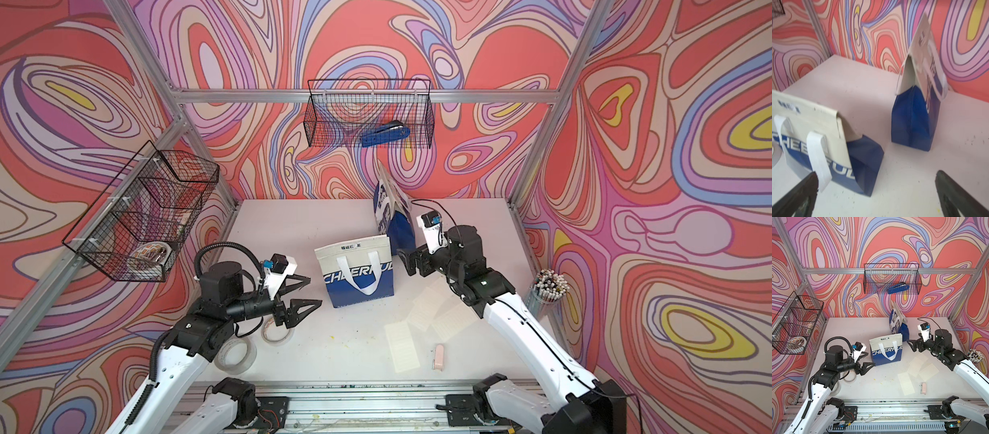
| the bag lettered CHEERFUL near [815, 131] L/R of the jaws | left |
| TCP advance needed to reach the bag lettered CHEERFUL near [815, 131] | 8.0 cm |
